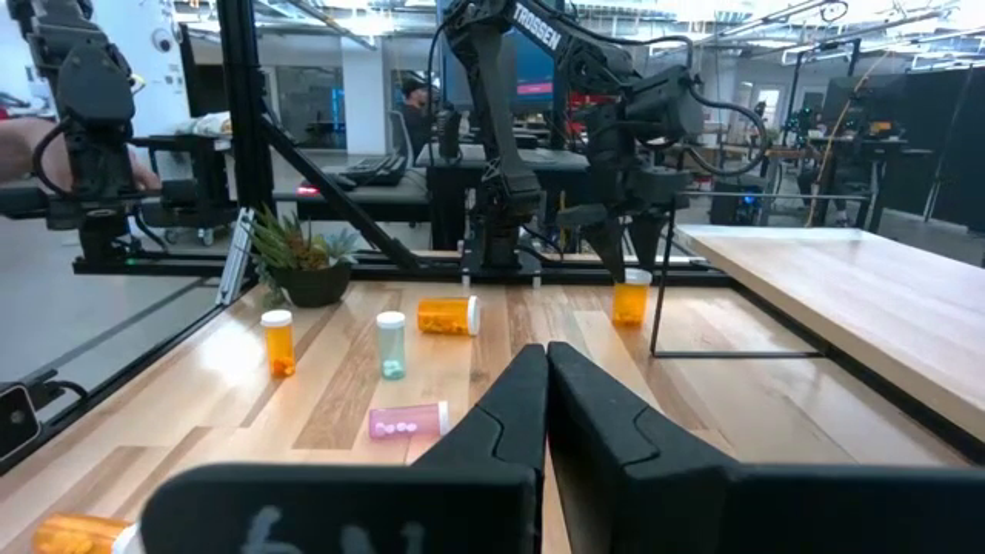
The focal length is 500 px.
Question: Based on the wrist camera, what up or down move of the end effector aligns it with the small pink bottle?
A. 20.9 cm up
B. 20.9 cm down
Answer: B

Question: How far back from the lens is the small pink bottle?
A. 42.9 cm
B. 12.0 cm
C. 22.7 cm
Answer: A

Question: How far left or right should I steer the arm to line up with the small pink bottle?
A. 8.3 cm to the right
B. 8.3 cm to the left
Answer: B

